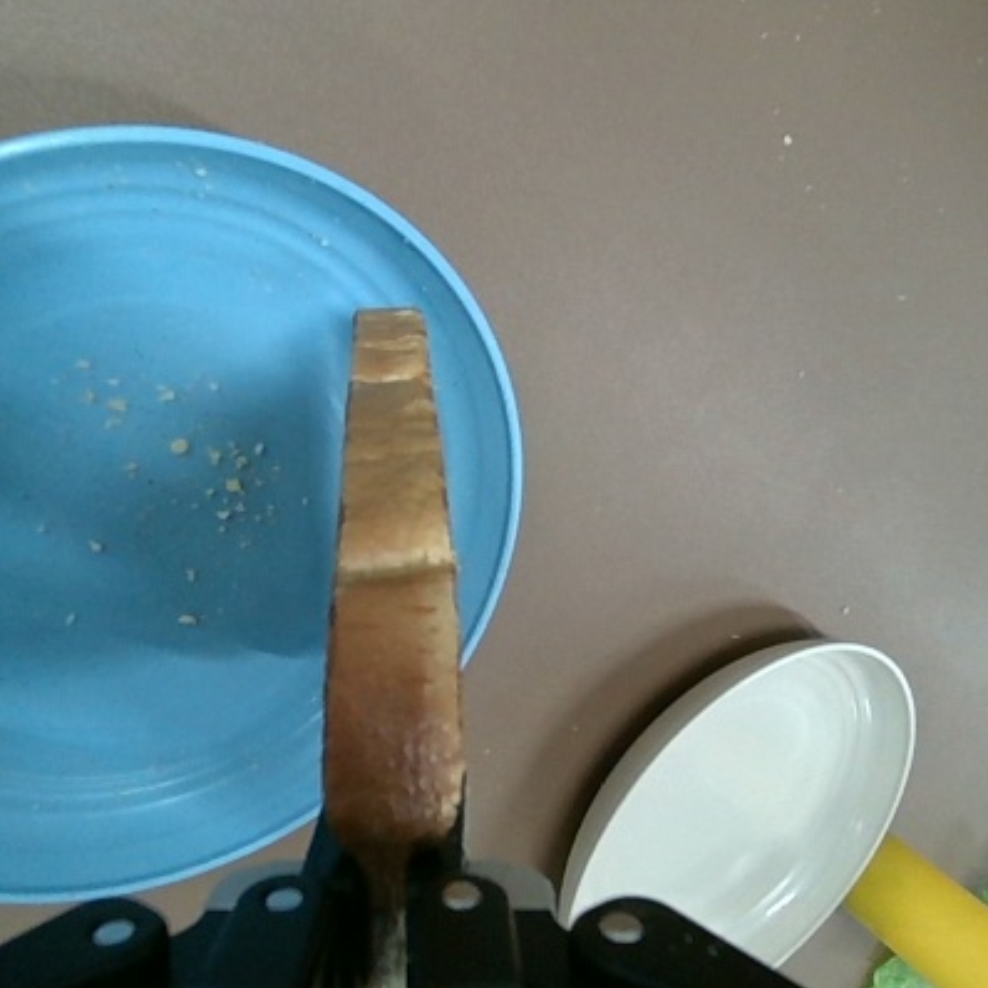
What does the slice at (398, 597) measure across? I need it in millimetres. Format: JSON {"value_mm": 18}
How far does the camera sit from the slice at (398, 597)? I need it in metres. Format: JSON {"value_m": 0.140}
